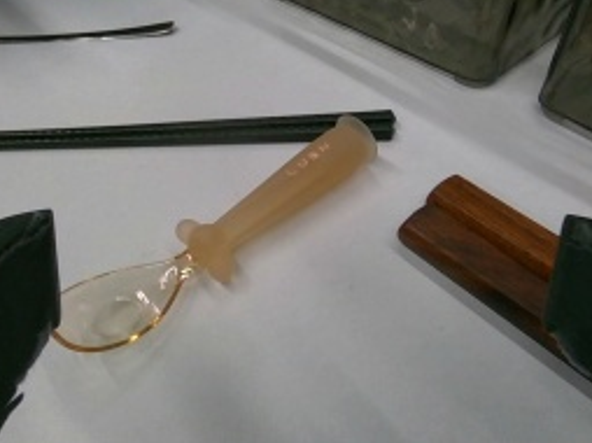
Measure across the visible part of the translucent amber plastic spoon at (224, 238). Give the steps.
True size ~ 12.8 cm
Opposite edges: (60, 341), (374, 144)
Size in the image = sqrt((374 - 60)**2 + (341 - 144)**2) = 371 px
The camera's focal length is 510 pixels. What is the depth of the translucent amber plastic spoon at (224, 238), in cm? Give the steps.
Depth = focal length * true size / size in the image = 510 * 12.8 / 371 = 17.6 cm
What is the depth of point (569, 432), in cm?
12.5
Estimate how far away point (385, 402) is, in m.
0.136
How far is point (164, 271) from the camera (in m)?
0.174
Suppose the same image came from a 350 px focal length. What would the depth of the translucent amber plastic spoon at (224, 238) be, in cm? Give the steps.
Depth = focal length * true size / size in the image = 350 * 12.8 / 371 = 12.1 cm
